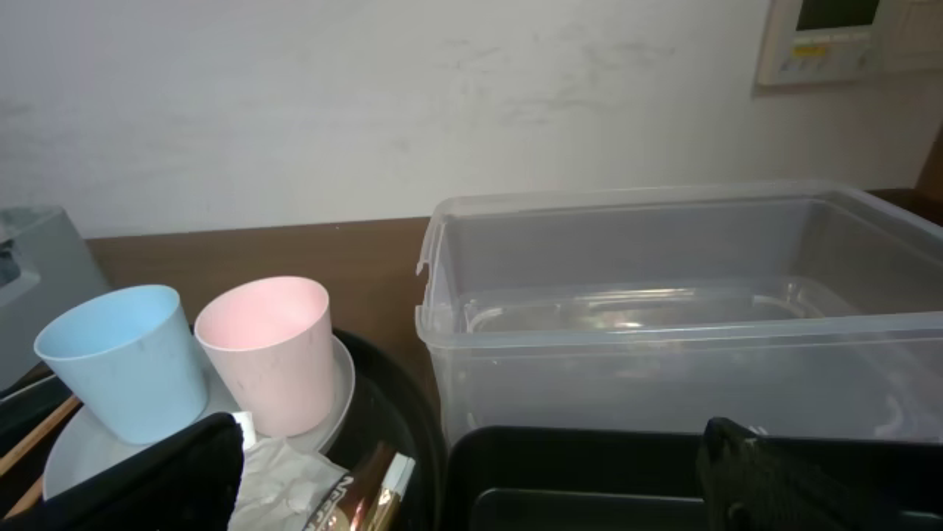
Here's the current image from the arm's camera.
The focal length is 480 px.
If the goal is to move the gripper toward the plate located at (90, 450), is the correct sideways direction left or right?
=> Left.
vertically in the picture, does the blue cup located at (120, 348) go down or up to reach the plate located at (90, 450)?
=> Down.
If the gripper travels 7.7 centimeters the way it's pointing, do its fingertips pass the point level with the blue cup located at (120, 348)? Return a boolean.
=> False
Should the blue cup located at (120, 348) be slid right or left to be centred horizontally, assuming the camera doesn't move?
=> Right.
